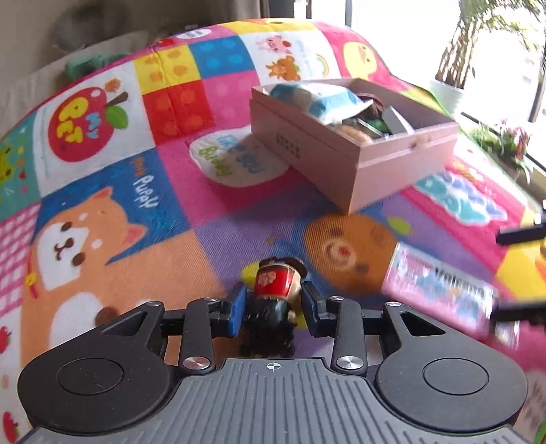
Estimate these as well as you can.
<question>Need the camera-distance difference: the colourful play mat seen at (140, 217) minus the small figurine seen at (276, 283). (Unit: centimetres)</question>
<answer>10.1cm.</answer>
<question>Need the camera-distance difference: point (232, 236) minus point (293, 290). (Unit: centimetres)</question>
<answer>8.0cm.</answer>
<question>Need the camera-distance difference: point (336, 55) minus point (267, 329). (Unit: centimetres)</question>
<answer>36.5cm.</answer>
